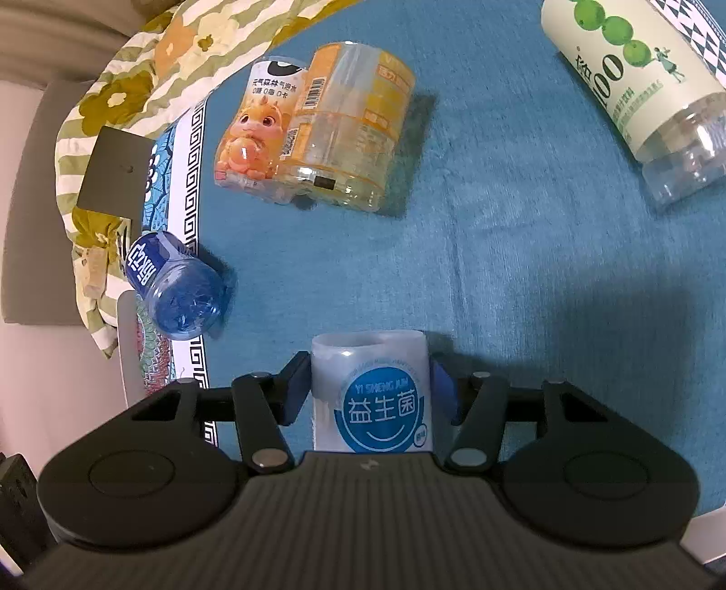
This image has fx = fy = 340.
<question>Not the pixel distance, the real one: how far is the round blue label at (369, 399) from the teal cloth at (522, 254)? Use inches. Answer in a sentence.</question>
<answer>In the real scene, the round blue label at (369, 399) and the teal cloth at (522, 254) are separated by 4.0 in, point to point.</answer>
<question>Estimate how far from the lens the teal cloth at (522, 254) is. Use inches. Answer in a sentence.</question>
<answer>The picture puts the teal cloth at (522, 254) at a depth of 6.1 in.</answer>
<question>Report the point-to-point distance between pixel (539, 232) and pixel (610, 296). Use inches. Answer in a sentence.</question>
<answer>The straight-line distance between pixel (539, 232) and pixel (610, 296) is 1.9 in.</answer>
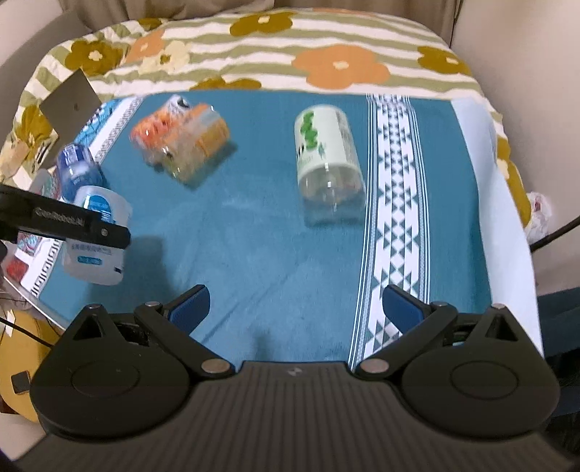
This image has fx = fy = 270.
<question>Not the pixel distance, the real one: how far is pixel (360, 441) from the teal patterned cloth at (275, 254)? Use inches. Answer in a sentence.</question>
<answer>In the real scene, pixel (360, 441) and the teal patterned cloth at (275, 254) are separated by 9.0 in, point to point.</answer>
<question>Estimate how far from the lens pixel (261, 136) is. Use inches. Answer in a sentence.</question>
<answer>The picture puts pixel (261, 136) at a depth of 13.2 in.</answer>
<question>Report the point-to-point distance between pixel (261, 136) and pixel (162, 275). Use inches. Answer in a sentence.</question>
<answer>The straight-line distance between pixel (261, 136) and pixel (162, 275) is 8.2 in.</answer>
